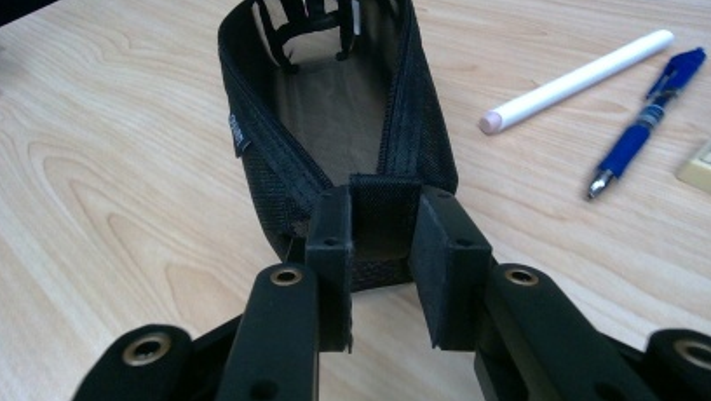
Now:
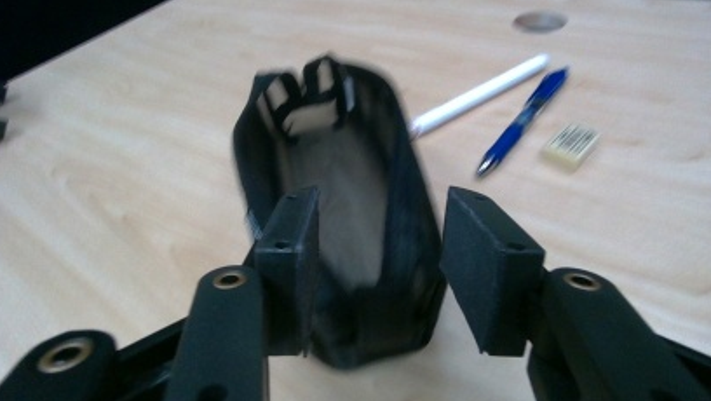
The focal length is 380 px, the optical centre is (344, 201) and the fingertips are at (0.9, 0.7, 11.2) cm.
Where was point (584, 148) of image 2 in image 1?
out of view
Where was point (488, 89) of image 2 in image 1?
[592, 73]
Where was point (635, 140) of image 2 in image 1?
out of view
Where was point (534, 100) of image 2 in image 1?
[660, 92]
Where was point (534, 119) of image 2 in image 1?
[661, 119]
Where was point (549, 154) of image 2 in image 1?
[695, 172]
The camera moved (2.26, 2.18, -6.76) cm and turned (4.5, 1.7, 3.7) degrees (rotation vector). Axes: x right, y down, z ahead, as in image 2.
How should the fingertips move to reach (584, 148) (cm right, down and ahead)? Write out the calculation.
Same point in image 1: out of view, so can't triangulate
Depth by eye ≈ 24.2 cm
Right of the camera = (x - centre x) * depth / focal length = (584 - 344) * 24.2 / 380 = 15.3 cm
Down from the camera = (y - centre y) * depth / focal length = (148 - 201) * 24.2 / 380 = -3.4 cm
Offset = (right, down, depth) - fingertips = (15.3, -3.4, 24.2) - (0.9, 0.7, 11.2) = (14.4, -4.1, 13.0) cm
Between the fingers? no
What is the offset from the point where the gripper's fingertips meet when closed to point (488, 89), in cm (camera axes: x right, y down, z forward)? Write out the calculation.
Same point in image 1: (592, 73)
Lens distortion: small
With the camera's turn undone = (592, 73) rotated by (-4.5, -1.7, -3.7) degrees = (563, 93)
Shift in x = 563 - 488 = 75 px
Pixels from centre = 563 - 344 = 219 px
Depth = (focal length * move right - pixels from centre * move ahead) / shift = (380 * 2.26 - 219 * (-6.76)) / 75 = (858.8 - (-1480.44)) / 75 = 2339.24 / 75 = 31.2 cm
Right of the camera = (x - centre x) * depth / focal length = (488 - 344) * 31.2 / 380 = 11.8 cm
Down from the camera = (y - centre y) * depth / focal length = (89 - 201) * 31.2 / 380 = -9.2 cm
Offset = (right, down, depth) - fingertips = (11.8, -9.2, 31.2) - (0.9, 0.7, 11.2) = (10.9, -9.9, 20.0) cm
Between the fingers? no
